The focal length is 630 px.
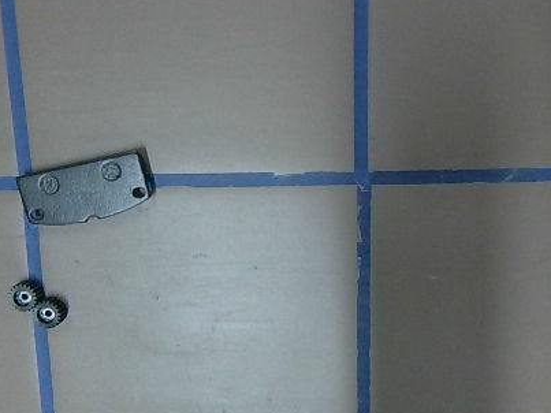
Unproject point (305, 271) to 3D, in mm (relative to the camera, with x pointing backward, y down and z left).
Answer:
(-461, 47, -22)

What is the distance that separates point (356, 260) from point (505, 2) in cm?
20.4

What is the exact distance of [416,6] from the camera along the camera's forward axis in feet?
1.397

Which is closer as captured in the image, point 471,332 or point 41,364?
point 471,332

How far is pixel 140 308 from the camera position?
477mm

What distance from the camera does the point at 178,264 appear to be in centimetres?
46.9

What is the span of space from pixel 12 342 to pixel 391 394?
28.7 centimetres

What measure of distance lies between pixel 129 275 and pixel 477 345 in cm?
26.2

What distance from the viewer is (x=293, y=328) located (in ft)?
1.537

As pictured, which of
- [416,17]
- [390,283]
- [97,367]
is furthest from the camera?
[97,367]

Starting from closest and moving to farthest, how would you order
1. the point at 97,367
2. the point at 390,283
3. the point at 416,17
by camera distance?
the point at 416,17 < the point at 390,283 < the point at 97,367

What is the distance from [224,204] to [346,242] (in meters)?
0.092

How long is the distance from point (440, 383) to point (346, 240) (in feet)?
0.431

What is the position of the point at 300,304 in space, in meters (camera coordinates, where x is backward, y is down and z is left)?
(-0.465, 0.072, -0.018)

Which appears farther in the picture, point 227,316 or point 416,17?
point 227,316

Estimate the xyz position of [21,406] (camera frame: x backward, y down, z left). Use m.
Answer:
(-0.498, 0.154, 0.194)

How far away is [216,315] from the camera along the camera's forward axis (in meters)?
0.472

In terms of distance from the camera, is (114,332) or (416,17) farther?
(114,332)

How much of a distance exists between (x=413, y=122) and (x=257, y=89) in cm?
11.0

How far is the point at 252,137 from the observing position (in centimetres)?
45.0

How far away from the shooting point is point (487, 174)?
0.438 meters

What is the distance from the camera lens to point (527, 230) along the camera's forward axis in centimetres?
44.1

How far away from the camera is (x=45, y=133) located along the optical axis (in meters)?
0.463
